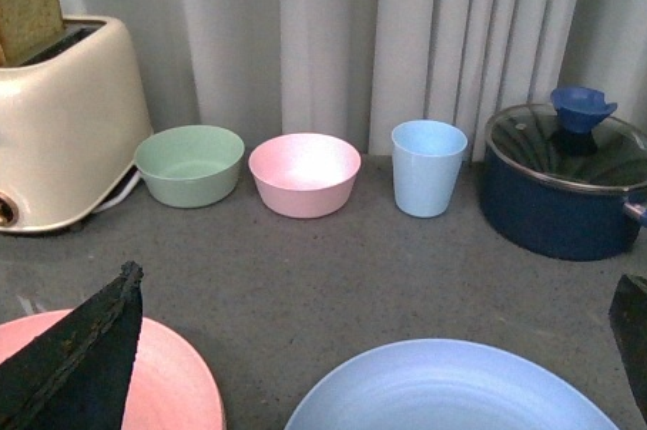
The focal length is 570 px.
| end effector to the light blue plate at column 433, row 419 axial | 16.6 cm |
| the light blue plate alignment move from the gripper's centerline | right by 6.4 cm; down by 26.8 cm |
